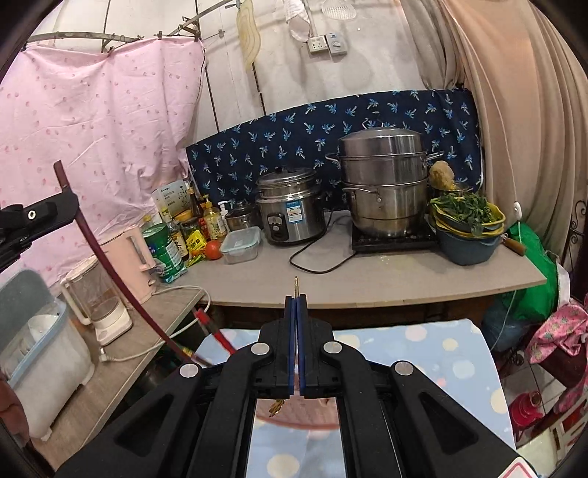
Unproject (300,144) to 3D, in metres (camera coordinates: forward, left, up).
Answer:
(0.936, -0.023, 0.454)

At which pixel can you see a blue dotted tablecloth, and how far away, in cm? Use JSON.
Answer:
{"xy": [422, 353], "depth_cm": 36.7}

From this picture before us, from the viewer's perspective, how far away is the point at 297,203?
77.7 cm

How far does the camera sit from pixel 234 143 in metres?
1.00

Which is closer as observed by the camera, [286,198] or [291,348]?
[291,348]

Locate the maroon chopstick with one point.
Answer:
(110, 271)

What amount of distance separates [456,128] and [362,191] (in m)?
0.56

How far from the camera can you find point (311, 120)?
34.32 inches

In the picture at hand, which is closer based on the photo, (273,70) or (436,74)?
(436,74)

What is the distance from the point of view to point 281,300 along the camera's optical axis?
582 mm

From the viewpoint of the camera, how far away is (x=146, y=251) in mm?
618

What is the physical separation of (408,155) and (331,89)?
0.63 meters

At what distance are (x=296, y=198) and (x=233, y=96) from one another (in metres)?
0.74

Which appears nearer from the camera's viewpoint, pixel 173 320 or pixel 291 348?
pixel 291 348

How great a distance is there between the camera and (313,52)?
79.8cm

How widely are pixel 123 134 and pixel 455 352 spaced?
134.1cm

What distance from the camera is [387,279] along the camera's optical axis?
1.852 feet

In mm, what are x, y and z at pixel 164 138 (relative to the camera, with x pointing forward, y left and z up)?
(873, 635, 526)

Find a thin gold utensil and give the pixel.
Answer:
(296,285)

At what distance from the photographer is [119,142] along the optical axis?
2.245 feet
